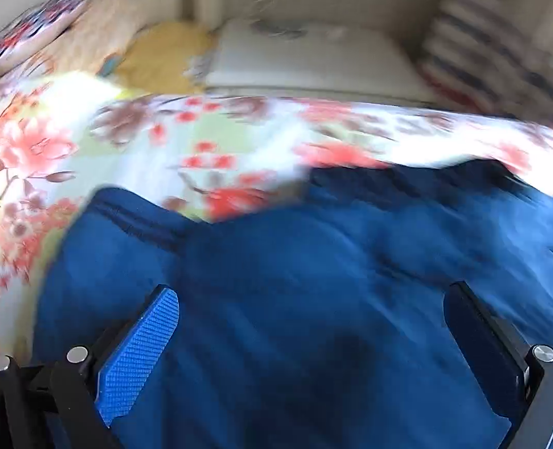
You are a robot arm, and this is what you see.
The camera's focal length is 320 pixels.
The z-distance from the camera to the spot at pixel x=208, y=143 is 10 inches.
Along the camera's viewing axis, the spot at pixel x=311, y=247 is 6 inches out.
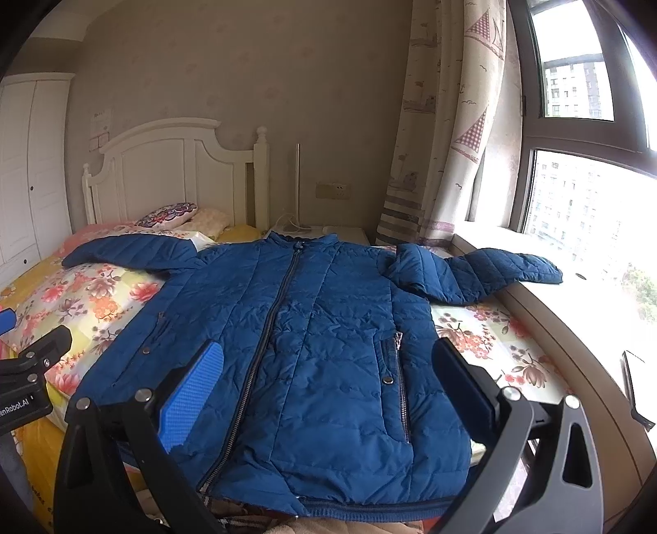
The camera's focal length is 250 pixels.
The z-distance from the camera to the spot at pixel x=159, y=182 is 48 inches.
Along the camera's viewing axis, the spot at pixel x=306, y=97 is 44 inches out.
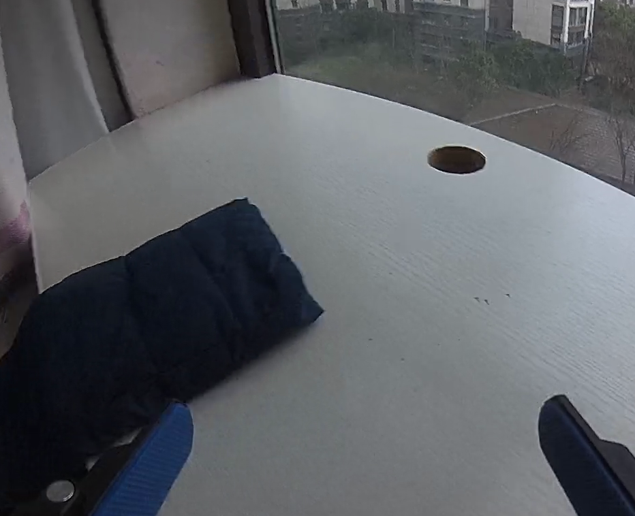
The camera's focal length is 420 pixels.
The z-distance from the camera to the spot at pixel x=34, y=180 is 21 inches.
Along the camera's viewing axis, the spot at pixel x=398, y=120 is 18 inches out.
